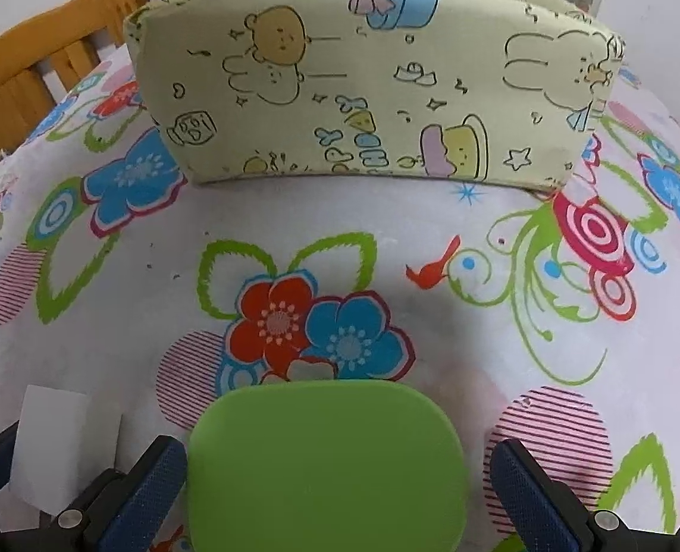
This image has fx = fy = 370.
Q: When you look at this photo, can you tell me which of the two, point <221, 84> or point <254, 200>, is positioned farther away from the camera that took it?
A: point <254, 200>
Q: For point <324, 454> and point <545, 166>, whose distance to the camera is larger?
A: point <545, 166>
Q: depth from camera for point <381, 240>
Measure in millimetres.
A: ~154 mm
